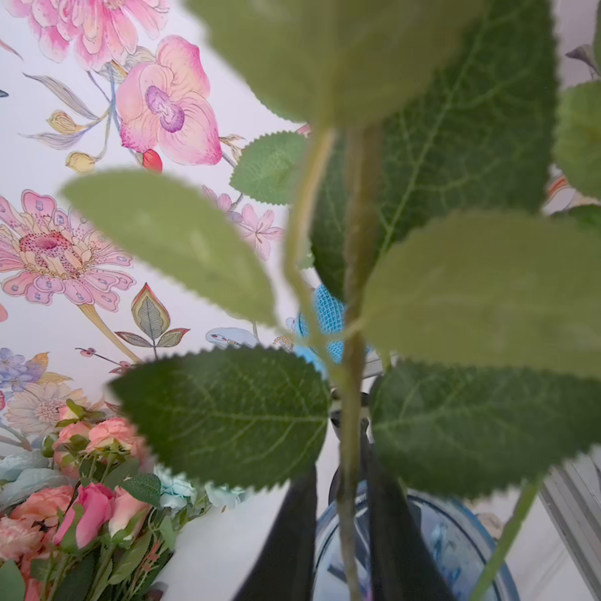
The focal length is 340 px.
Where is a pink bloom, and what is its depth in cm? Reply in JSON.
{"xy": [167, 115], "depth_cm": 30.0}
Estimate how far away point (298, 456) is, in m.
0.081
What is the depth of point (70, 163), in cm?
31.0
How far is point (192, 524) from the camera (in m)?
0.400
